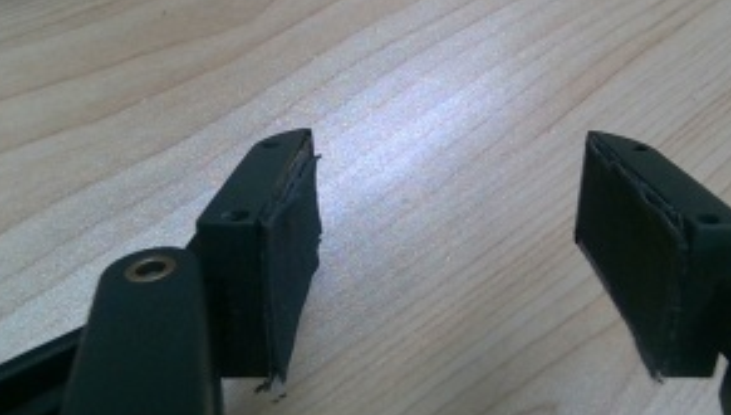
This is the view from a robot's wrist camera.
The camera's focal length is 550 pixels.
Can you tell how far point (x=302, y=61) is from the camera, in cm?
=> About 14 cm.
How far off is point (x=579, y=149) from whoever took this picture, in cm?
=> I'd say 15 cm.
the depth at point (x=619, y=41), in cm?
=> About 17 cm from the camera.
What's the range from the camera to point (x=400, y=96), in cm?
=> About 15 cm from the camera.
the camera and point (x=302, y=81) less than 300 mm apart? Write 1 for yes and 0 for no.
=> 1
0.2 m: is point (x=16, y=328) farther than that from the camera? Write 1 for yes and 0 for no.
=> 0
